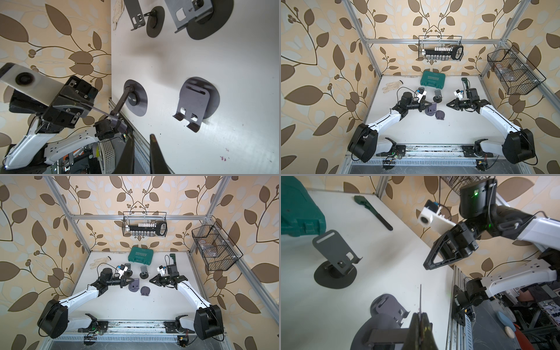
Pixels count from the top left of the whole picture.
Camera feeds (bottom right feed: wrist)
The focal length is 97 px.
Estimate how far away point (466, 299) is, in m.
0.436
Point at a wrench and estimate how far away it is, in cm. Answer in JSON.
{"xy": [371, 210], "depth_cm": 50.0}
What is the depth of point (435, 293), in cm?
43.5
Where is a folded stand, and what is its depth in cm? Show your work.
Pixel: (388, 306)
Opposite edges: (372, 302), (408, 314)
Apparent span = √((408 - 372)² + (314 - 302)²) = 38 px
Actual span ≈ 10.7 cm
Depth = focal length × actual span / apparent span = 97 × 10.7 / 38 = 27.3 cm
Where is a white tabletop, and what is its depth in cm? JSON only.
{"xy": [393, 243], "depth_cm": 46.6}
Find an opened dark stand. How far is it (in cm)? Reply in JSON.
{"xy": [333, 248], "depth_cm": 20.7}
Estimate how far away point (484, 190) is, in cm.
20.5
